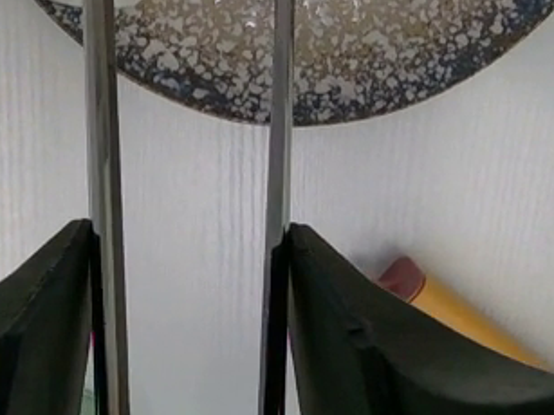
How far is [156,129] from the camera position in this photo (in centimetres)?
29.6

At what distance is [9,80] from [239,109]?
9.5 cm

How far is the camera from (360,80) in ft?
0.96

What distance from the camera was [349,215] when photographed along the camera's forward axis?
32.9 centimetres

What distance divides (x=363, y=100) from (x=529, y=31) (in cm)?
7.3

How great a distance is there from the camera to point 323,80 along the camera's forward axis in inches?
11.48

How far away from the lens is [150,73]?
0.27m

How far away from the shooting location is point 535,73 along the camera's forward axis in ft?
1.06

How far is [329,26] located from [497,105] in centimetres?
9.0

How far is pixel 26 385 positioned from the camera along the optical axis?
0.283 ft

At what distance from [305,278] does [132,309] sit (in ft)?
0.70

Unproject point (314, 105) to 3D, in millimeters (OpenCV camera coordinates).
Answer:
(15, -42, 289)

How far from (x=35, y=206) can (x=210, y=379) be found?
120 millimetres

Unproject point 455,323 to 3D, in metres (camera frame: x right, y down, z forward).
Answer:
(0.079, 0.051, 0.330)

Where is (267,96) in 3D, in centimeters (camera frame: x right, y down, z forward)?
(-0.4, -4.5, 28.6)

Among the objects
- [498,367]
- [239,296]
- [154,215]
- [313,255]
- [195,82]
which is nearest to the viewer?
[498,367]

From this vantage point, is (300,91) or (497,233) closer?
(300,91)

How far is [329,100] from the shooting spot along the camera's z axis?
11.43 inches

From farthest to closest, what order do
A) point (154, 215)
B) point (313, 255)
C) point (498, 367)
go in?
1. point (154, 215)
2. point (313, 255)
3. point (498, 367)

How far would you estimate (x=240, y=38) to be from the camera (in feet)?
0.93

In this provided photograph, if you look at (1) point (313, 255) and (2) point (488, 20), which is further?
(2) point (488, 20)

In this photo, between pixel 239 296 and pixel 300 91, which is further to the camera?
pixel 239 296

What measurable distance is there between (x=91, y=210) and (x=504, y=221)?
19.3 cm
